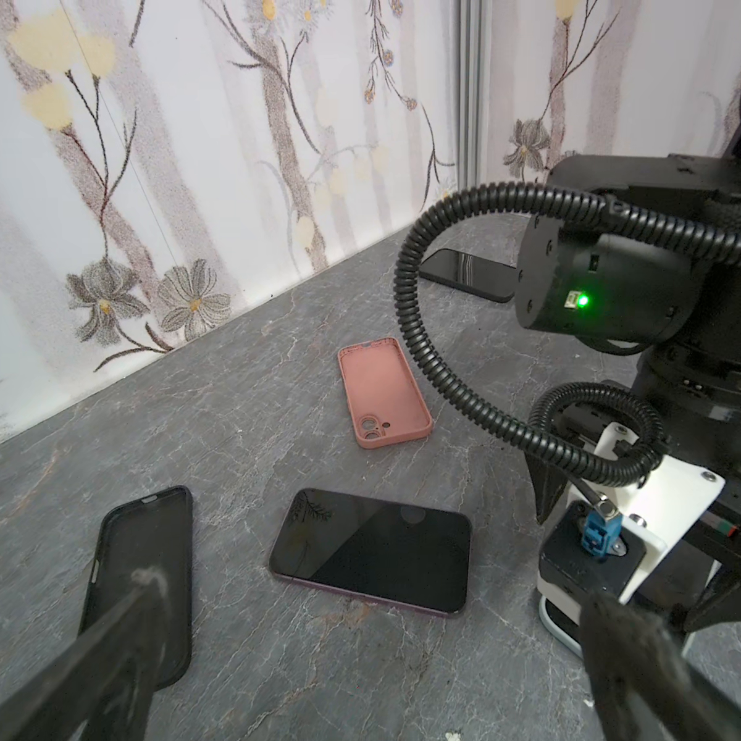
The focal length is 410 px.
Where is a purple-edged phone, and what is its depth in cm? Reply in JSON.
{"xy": [388, 551], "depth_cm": 30.5}
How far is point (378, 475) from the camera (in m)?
0.366
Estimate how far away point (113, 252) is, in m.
0.509
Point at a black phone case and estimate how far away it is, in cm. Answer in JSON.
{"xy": [146, 531], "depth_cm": 34.8}
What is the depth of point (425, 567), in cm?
29.4
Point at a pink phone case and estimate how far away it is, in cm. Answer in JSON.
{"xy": [388, 412], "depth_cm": 41.8}
